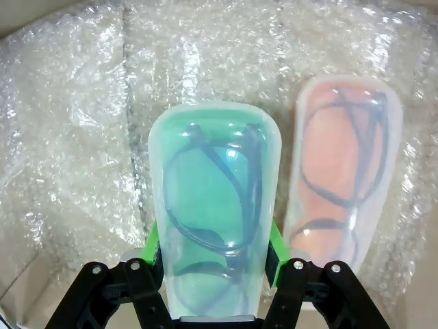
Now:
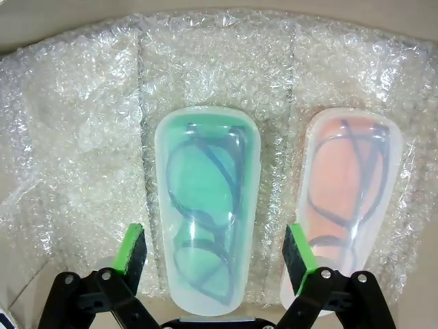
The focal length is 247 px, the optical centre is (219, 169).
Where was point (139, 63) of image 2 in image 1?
[123, 39]
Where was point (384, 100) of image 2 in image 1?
[382, 68]
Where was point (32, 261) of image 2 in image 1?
[21, 251]
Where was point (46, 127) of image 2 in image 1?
[34, 110]
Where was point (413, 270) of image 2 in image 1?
[421, 257]
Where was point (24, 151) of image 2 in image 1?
[13, 137]
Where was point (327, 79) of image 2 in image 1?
[318, 47]
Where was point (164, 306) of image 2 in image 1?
hidden
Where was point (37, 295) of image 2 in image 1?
[27, 287]
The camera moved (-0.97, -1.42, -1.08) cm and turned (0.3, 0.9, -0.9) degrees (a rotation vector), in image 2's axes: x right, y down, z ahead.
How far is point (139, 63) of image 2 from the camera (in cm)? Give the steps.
In image 1: (123, 39)
Lens distortion: too large to triangulate
Depth by eye ~ 14.3 cm
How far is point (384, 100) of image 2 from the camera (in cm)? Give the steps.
In image 1: (382, 68)
Lens distortion: too large to triangulate
Depth by eye ~ 13.3 cm
